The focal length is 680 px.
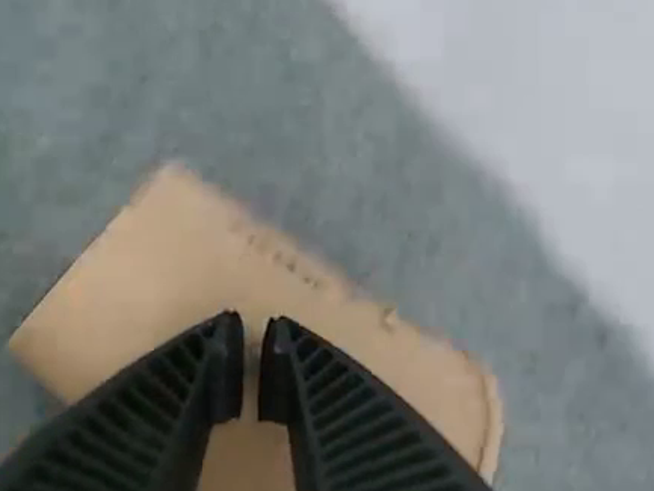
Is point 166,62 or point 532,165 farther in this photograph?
point 532,165

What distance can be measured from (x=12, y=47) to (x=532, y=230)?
20.1 cm

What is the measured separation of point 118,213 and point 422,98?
12.6 cm

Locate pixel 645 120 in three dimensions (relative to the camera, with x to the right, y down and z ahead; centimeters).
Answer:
(10.0, -4.0, 21.8)

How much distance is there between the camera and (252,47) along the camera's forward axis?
20.4 cm

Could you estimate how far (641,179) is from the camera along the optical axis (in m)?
0.237

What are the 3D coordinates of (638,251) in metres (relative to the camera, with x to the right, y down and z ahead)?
(0.118, 0.002, 0.267)

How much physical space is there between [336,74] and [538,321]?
126mm

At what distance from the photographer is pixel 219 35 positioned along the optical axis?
19.7 centimetres

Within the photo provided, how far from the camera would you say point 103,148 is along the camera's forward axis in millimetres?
170

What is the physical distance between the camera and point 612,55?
206 mm

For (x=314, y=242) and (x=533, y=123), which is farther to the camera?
(x=533, y=123)

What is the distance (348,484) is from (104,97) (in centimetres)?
12.3

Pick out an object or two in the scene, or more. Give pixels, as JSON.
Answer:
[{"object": "toppled paper cup", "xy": [153, 281]}]

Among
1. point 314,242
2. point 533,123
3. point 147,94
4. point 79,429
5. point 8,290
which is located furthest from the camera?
point 533,123

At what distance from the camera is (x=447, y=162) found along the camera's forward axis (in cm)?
25.3

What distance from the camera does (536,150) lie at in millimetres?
253

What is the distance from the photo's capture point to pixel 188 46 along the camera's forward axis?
0.622ft
